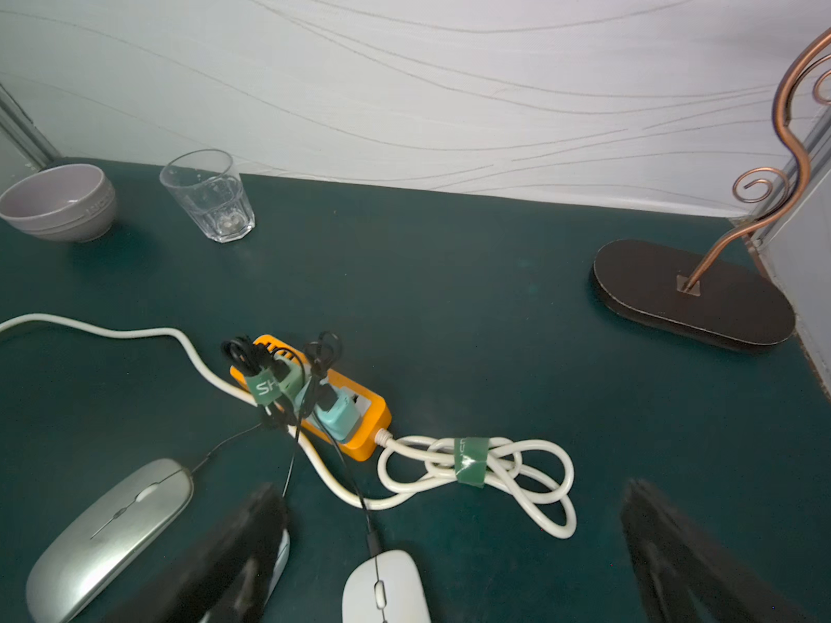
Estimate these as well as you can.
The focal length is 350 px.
**Question:** Give the distance from the end effector fingertips to the white mouse @ 384,587.
**Answer:** Approximately 0.22 m

